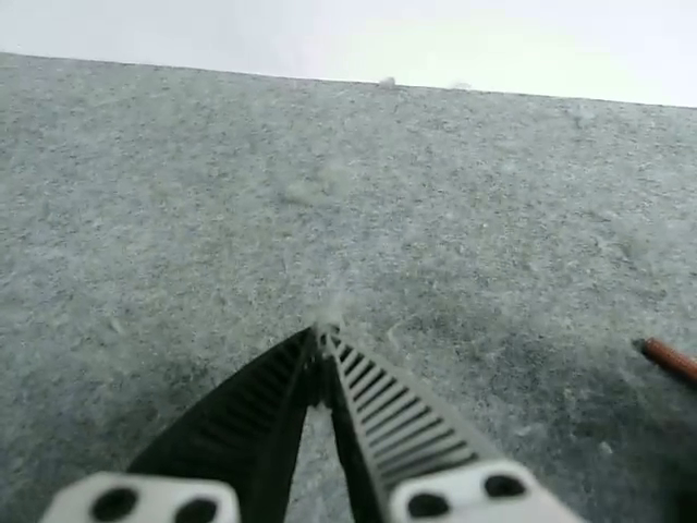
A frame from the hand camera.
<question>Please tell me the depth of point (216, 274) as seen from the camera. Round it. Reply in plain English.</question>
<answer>Roughly 0.27 m.</answer>
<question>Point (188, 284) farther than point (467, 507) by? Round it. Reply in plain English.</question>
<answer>About 0.19 m.</answer>
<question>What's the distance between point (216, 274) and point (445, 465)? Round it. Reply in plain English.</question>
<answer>Straight line: 0.21 m.</answer>
